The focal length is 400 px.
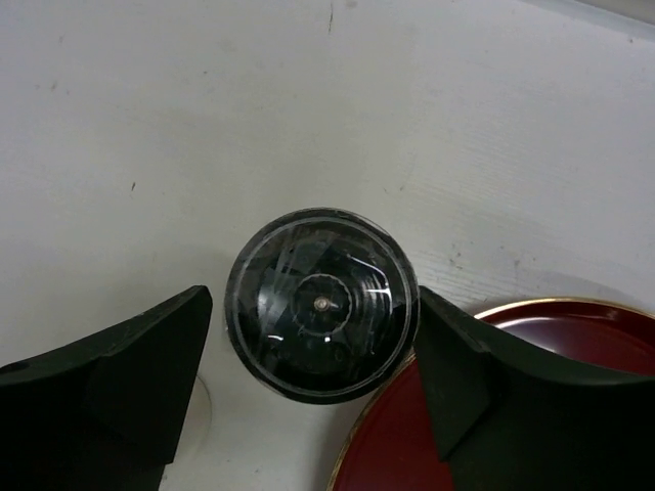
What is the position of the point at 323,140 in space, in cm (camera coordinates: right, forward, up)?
(0.3, 27.6, 7.7)

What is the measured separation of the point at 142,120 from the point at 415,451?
281mm

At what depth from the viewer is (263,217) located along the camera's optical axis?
0.872ft

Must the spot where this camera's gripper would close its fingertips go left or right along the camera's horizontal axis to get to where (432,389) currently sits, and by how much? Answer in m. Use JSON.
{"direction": "right", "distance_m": 0.038}

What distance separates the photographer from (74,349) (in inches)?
3.43

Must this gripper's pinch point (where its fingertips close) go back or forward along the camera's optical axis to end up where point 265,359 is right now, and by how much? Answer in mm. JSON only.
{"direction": "back", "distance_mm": 24}

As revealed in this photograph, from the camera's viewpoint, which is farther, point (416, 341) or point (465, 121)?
point (465, 121)

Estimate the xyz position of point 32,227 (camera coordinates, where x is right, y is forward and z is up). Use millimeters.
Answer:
(-188, 258, 15)

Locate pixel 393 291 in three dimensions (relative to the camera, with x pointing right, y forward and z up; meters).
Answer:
(0.024, 0.129, -0.013)

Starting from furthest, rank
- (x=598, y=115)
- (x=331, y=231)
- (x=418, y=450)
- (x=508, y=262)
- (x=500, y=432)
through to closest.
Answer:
(x=598, y=115), (x=508, y=262), (x=418, y=450), (x=331, y=231), (x=500, y=432)

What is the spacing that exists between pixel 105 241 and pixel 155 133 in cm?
8.0

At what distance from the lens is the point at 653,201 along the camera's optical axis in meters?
0.28

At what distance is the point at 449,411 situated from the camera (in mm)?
101

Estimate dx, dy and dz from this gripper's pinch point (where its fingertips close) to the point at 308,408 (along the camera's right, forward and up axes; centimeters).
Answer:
(-0.2, 9.9, -8.2)

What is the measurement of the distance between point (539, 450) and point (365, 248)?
7.8 centimetres

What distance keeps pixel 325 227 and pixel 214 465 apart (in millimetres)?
188

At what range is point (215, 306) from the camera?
25.6cm

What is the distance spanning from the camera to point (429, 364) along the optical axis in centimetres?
12.0

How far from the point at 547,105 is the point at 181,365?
30.3 cm

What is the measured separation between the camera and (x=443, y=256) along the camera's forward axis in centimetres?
26.7

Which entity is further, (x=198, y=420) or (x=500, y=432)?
(x=198, y=420)

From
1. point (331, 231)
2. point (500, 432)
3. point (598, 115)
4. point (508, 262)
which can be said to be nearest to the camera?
point (500, 432)

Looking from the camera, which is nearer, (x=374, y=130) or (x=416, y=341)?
(x=416, y=341)

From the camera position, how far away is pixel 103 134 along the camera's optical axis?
27.0 cm

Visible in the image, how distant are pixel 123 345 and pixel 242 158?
0.20m

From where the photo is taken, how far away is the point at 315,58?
286 millimetres

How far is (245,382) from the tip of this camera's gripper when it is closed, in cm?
12.7
